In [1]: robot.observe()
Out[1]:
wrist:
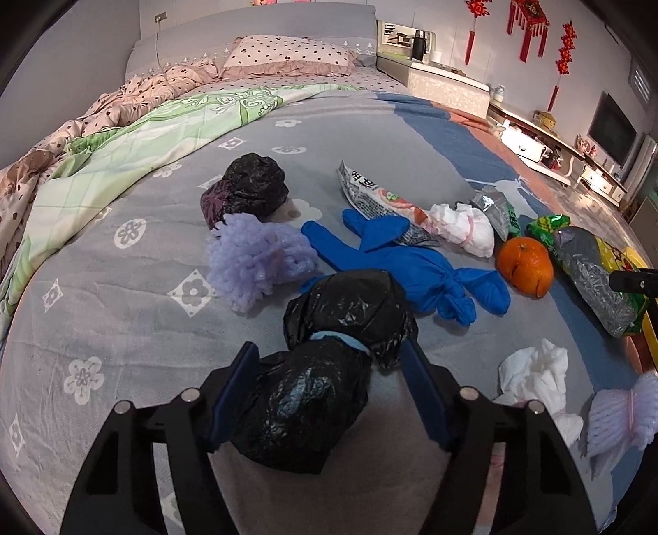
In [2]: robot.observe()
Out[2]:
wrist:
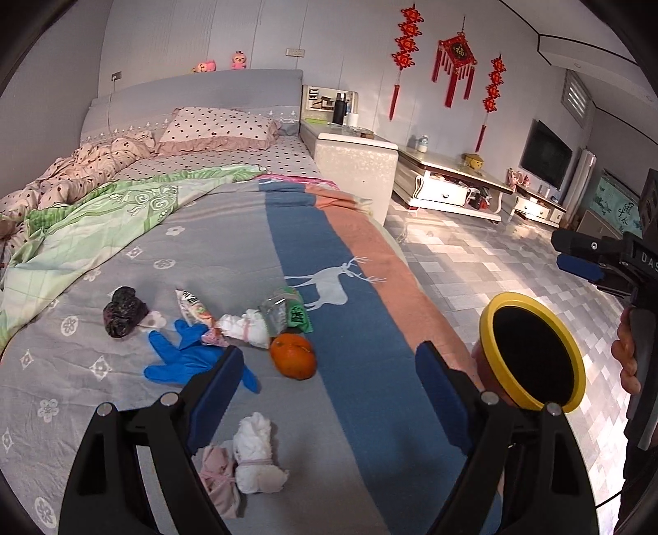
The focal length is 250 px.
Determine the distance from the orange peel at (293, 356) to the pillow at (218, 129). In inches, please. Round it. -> ~61 inches.
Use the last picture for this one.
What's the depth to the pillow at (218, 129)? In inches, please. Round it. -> ~49 inches.
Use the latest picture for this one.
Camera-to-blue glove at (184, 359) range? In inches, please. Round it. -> ~10 inches.
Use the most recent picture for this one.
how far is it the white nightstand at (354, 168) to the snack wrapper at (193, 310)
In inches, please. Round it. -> ~45 inches.
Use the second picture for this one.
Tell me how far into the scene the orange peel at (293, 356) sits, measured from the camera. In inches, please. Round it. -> ~11 inches.
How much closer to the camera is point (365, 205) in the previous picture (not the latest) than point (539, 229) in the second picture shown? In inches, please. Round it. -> 102 inches.
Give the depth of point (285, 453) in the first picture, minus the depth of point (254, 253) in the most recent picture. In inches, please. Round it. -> -14 inches.
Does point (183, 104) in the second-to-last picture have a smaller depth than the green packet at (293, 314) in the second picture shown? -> No.
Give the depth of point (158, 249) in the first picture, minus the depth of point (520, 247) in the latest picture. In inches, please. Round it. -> -72 inches.
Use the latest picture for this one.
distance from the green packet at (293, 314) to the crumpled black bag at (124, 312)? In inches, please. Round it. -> ~10 inches.
